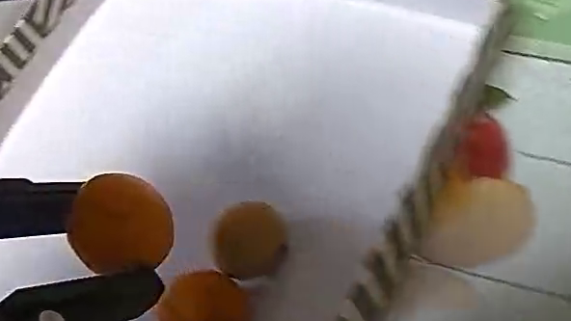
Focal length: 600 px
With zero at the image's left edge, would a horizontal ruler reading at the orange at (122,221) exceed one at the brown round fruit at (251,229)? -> No
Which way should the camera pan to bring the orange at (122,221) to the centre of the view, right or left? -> Left
